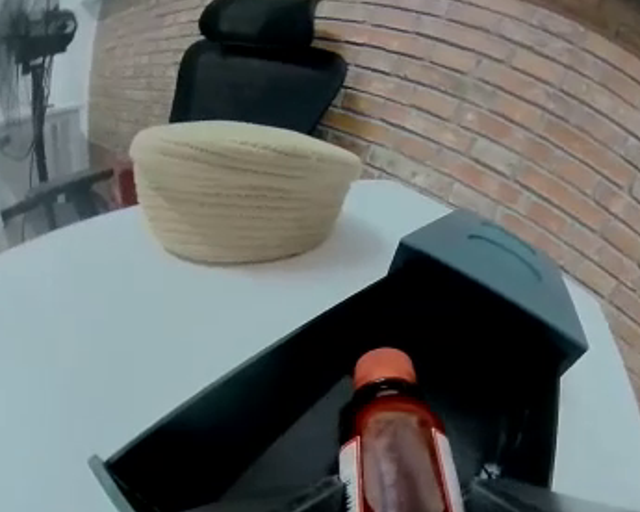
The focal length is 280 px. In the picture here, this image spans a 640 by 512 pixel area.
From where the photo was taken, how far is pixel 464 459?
0.11m

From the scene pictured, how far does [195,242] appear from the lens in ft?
0.76

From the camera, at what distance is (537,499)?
1.55 inches

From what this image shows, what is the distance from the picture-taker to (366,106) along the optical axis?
2.489 feet

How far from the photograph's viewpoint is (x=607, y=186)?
1.436ft

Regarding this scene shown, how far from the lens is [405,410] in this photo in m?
0.09

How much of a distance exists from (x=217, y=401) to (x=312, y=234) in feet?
0.67

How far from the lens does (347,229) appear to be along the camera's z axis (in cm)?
37.5

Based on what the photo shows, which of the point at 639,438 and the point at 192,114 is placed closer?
the point at 639,438

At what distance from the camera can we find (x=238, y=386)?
0.326 feet

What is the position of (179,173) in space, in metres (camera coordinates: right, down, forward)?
(-0.098, -0.060, 0.203)

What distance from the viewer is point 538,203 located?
54.4cm

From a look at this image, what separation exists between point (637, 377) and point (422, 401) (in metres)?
0.91

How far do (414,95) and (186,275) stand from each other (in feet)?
2.28

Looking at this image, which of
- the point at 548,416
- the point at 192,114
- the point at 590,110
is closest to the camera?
the point at 548,416

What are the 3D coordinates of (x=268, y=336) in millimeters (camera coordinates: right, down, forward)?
(-36, 51, 184)

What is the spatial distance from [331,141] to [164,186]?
0.71 meters

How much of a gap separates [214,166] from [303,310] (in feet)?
0.39

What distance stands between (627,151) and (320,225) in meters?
0.69

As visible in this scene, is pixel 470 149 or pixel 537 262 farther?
pixel 470 149

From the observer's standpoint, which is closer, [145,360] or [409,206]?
[145,360]

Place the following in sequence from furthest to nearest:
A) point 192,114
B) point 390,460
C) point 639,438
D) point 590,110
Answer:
1. point 192,114
2. point 590,110
3. point 639,438
4. point 390,460

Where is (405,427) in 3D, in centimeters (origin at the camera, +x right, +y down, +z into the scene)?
(2.8, 6.1, 8.4)
